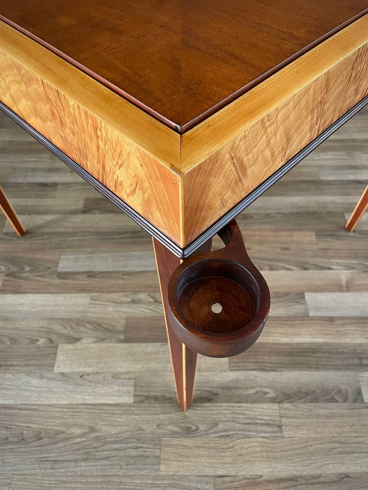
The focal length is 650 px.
will need to grip the round wooden cup holder @ (219, 299), how wide is it
11.8cm
So how far away from us is the tapered table leg @ (175, 345) in this picture?
88.5cm
